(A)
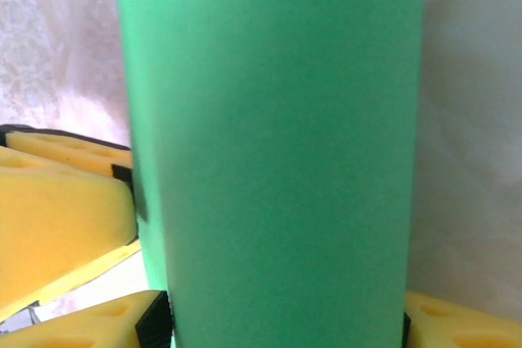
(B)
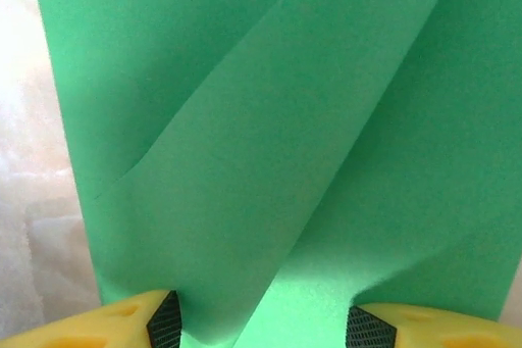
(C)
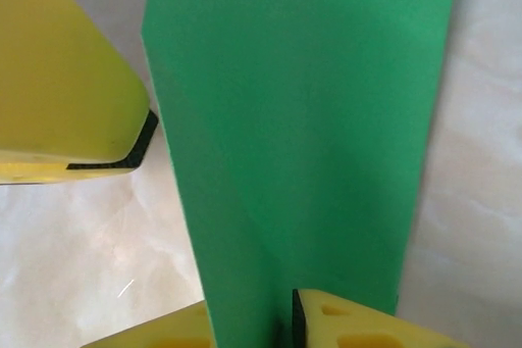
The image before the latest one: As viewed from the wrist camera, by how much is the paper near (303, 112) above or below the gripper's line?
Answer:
Estimate: 1.9in up.
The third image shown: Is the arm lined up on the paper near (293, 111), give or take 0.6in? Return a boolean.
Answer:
false
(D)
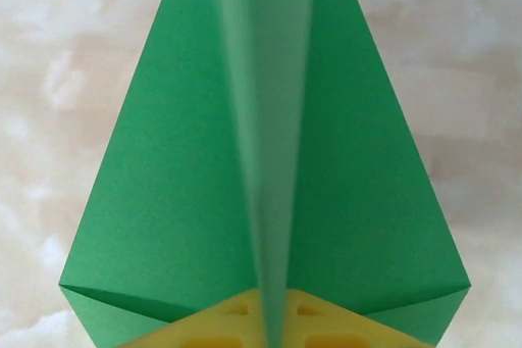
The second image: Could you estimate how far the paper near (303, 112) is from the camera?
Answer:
The depth is 2.7in.
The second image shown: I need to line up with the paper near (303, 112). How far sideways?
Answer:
Best guess: 0.2in to the right.
